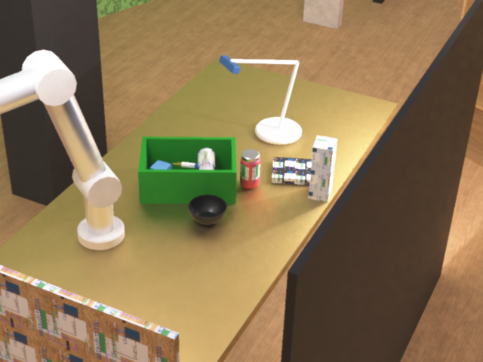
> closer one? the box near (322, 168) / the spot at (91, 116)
The box near (322, 168).
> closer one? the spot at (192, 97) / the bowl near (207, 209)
The bowl near (207, 209).
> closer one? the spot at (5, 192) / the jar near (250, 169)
The jar near (250, 169).
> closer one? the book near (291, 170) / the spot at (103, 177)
The spot at (103, 177).
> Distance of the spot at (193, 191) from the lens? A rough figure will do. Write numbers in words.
Two hundred seventy-six centimetres.
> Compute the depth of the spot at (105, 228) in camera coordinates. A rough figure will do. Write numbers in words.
Two hundred fifty-nine centimetres.
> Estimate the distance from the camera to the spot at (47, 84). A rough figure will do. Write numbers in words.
Two hundred twenty-two centimetres.
